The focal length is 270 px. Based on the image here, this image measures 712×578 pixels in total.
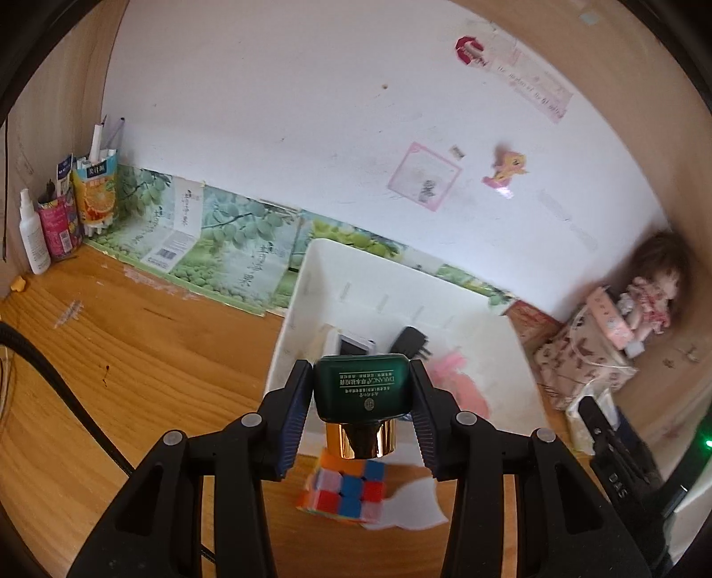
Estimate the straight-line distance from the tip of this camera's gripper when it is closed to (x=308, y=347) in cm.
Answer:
17.6

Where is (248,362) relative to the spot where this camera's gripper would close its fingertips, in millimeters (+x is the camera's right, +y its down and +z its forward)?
(-118, 36, 145)

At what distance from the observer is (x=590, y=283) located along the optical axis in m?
0.376

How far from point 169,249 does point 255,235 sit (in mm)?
140

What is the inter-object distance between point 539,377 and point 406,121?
1.676 feet

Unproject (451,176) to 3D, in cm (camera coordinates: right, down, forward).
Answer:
(11.8, -15.0, 30.3)

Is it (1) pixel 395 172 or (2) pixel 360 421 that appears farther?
(1) pixel 395 172

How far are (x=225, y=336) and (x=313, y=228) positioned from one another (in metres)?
0.183

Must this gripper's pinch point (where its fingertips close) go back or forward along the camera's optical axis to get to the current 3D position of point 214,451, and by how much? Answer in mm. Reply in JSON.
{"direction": "back", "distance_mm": 68}

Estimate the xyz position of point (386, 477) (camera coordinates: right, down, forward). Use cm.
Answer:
(3.1, 18.3, 23.2)

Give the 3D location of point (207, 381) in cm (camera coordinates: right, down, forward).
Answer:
(-15.2, 8.6, 24.0)

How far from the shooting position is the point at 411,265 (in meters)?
0.387

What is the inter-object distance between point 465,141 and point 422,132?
5.5 cm

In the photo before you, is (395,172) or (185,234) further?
(185,234)

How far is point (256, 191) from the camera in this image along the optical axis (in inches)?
12.98

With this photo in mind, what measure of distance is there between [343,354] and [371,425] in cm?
18.1

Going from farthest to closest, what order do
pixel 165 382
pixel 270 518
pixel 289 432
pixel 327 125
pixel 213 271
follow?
pixel 213 271 > pixel 327 125 > pixel 165 382 > pixel 270 518 > pixel 289 432

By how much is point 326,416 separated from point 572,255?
46.4 centimetres

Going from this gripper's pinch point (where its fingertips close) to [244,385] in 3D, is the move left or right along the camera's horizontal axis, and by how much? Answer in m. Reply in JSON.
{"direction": "left", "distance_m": 0.116}

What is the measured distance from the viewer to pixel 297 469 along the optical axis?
0.697ft

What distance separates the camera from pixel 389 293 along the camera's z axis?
0.388 m

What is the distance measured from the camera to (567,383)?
14.89 inches

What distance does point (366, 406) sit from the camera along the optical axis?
0.091 metres

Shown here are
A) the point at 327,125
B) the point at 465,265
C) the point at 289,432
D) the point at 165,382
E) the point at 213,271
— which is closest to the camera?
the point at 289,432

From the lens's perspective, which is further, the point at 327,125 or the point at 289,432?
the point at 327,125

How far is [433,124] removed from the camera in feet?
0.865

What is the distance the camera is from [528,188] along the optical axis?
0.295 metres
